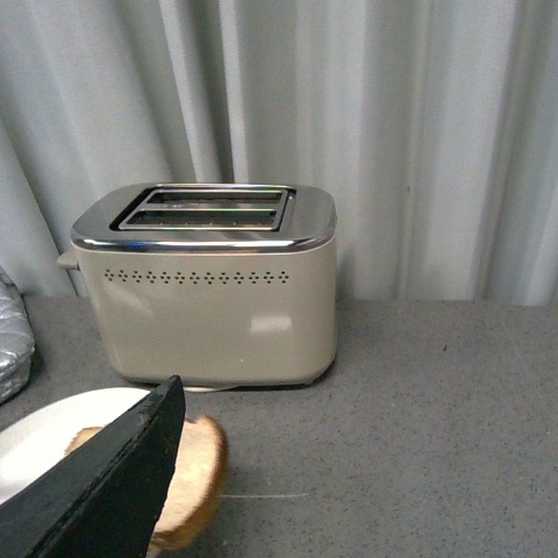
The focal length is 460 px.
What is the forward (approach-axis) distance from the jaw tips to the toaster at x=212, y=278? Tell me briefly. Approximately 28.9 centimetres.
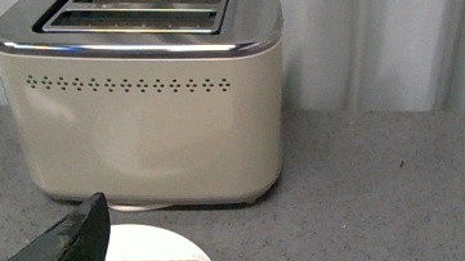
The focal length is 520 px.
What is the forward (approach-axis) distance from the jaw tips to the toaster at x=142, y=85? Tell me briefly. Approximately 28.9 centimetres.
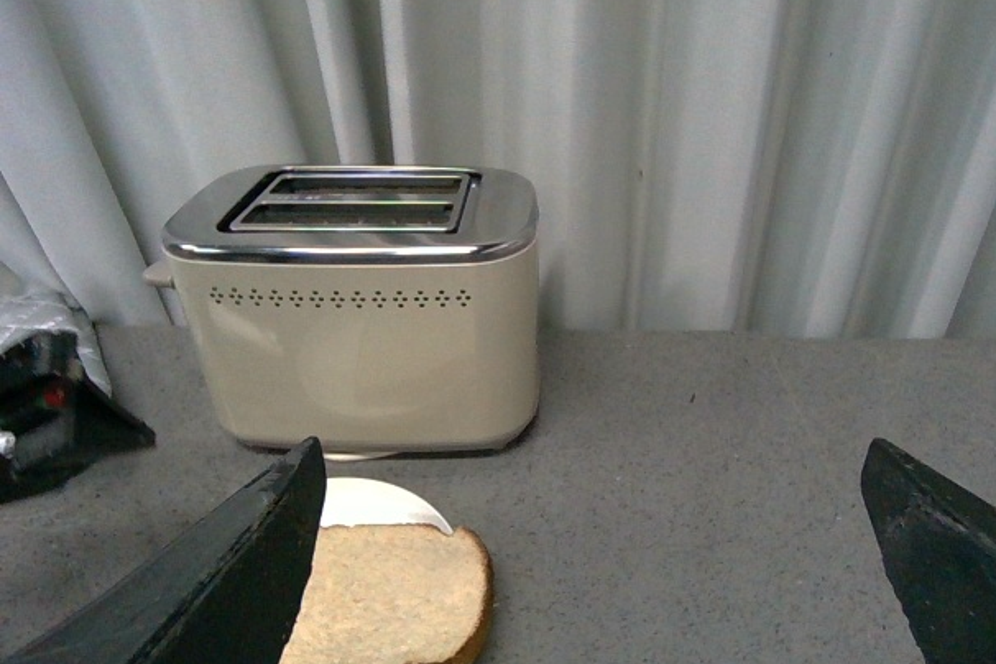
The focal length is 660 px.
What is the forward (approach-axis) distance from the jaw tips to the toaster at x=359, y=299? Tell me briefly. Approximately 28.8 centimetres.
